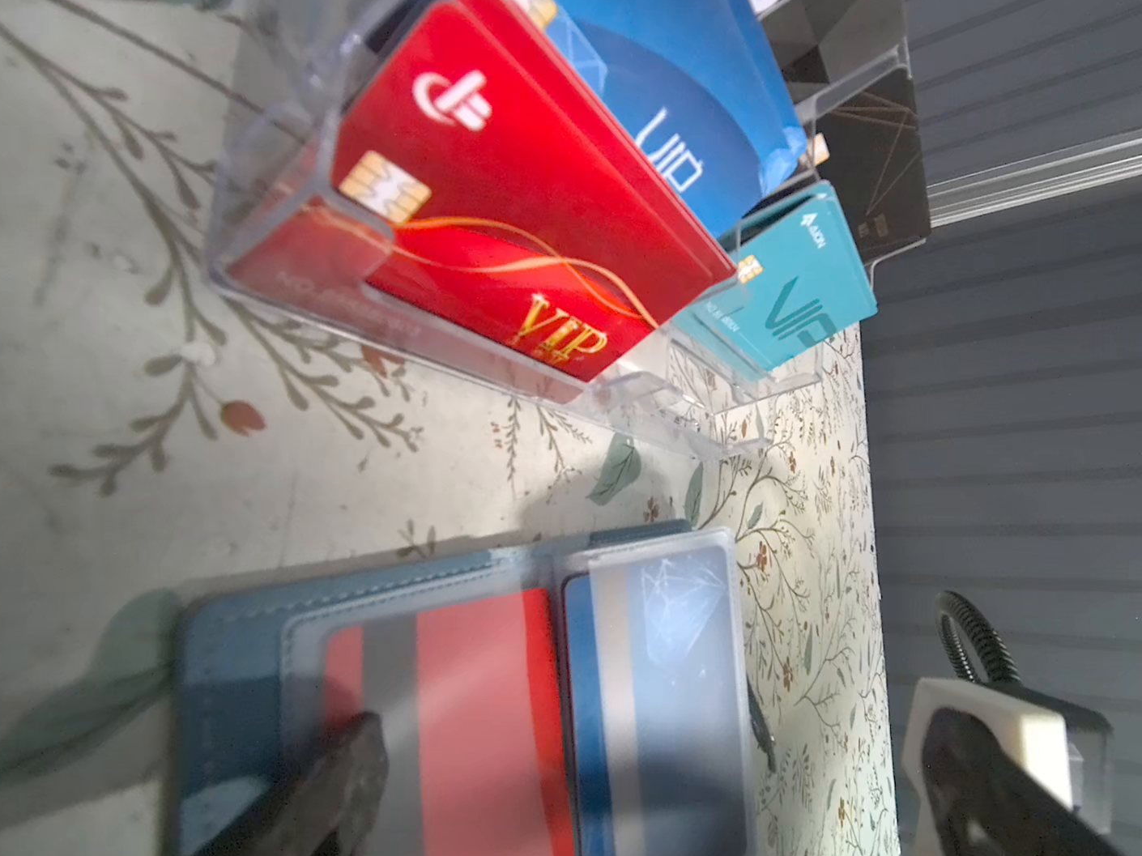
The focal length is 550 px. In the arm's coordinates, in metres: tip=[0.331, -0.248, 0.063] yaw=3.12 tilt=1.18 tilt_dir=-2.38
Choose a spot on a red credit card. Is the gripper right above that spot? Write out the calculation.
Red credit card: pixel (478, 702)
Where the gripper would land: (465, 716)
Error right in the picture ≈ 0.003 m
Error up in the picture ≈ 0.002 m
Picture right, in the arm's axes = (cos(yaw), sin(yaw)) = (cos(3.12), sin(3.12)) = (-1.000, 0.022)
Picture up, in the arm's axes = (-sin(yaw), cos(yaw)) = (-0.022, -1.000)
Move = error right × picture right + error up × picture up = 0.003 × (-1.000, 0.022) + 0.002 × (-0.022, -1.000) = (-0.003, -0.002) m
Goal = tip + move = (0.331, -0.248) + (-0.003, -0.002) = (0.328, -0.250) m
Length of the move = √((-0.003)² + (-0.002)²) = 0.004 m
Lined up (within 0.02 m)? 0.004 < 0.02, so yes
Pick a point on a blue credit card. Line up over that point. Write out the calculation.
Blue credit card: pixel (662, 683)
Where the gripper would land: (465, 716)
Error right in the picture ≈ 0.051 m
Error up in the picture ≈ -0.001 m
Picture right, in the arm's axes = (cos(yaw), sin(yaw)) = (cos(3.12), sin(3.12)) = (-1.000, 0.022)
Picture up, in the arm's axes = (-sin(yaw), cos(yaw)) = (-0.022, -1.000)
Move = error right × picture right + error up × picture up = 0.051 × (-1.000, 0.022) + (-0.001) × (-0.022, -1.000) = (-0.051, 0.002) m
Goal = tip + move = (0.331, -0.248) + (-0.051, 0.002) = (0.280, -0.246) m
Length of the move = √((-0.051)² + 0.002²) = 0.051 m
Lined up already (within 0.02 m)? 0.051 ≥ 0.02, so no
